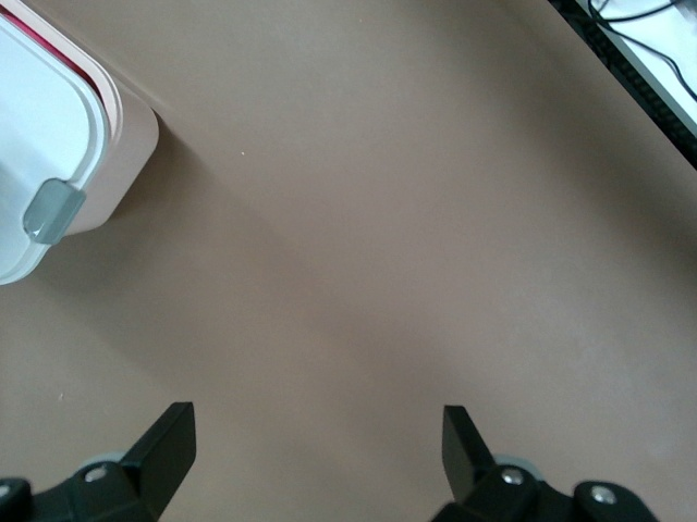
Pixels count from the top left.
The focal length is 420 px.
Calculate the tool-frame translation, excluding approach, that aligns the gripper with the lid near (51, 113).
26.6 cm to the left and 17.2 cm up
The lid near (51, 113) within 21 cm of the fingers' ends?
No
